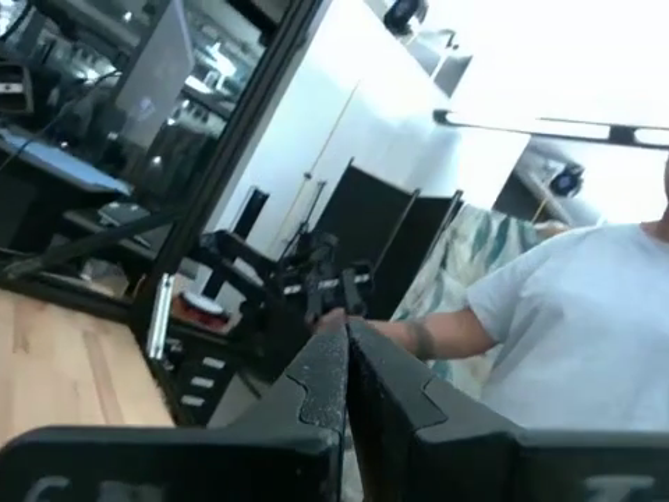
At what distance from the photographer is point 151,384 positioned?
618mm

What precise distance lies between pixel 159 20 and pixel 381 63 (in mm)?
2418

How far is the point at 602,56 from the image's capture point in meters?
2.756

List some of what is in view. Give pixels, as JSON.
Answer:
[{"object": "grey shirt", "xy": [604, 347]}]

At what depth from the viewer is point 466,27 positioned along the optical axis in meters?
3.325

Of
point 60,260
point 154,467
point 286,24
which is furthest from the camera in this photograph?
point 286,24

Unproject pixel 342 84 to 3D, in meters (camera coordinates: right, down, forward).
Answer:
(0.046, -1.165, 3.171)

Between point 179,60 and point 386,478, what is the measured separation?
56.40 inches

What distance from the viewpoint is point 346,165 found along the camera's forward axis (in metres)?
3.271

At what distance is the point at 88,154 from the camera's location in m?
1.420

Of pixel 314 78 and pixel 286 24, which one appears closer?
pixel 286 24

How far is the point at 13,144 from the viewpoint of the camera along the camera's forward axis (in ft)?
3.320

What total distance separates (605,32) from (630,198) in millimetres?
1289

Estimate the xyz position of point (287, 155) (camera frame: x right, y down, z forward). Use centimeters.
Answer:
(-33.6, -67.3, 317.2)

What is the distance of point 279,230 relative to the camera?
128.33 inches

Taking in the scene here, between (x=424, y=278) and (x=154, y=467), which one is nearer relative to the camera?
(x=154, y=467)

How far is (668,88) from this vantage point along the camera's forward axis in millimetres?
2572

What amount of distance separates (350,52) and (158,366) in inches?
115.88
